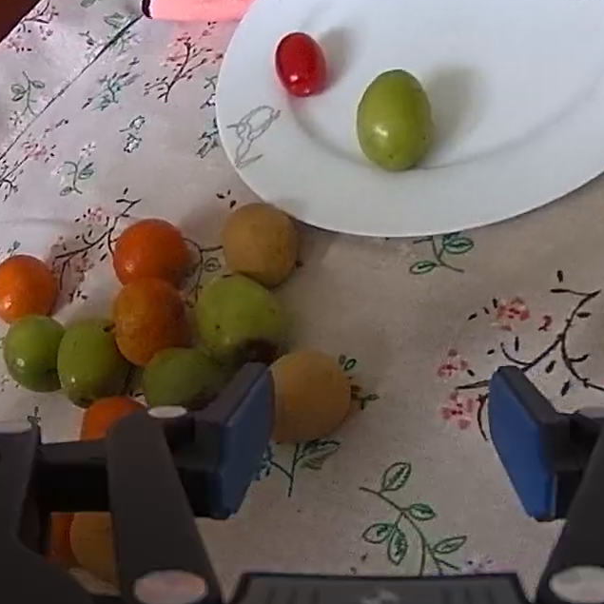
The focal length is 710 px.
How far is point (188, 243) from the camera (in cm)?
27.5
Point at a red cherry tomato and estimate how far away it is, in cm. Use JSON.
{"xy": [300, 57], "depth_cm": 28.2}
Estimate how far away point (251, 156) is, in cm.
27.1
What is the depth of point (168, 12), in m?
0.367
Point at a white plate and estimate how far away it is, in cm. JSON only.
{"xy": [542, 6], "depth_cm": 27.3}
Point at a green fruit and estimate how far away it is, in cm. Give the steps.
Pixel: (395, 130)
Endpoints: (394, 69), (394, 170)
Size in the image = 170 - 69 = 101 px
Physical size: about 3.5 cm
Depth = focal length * physical size / size in the image = 710 * 3.5 / 101 = 24.6 cm
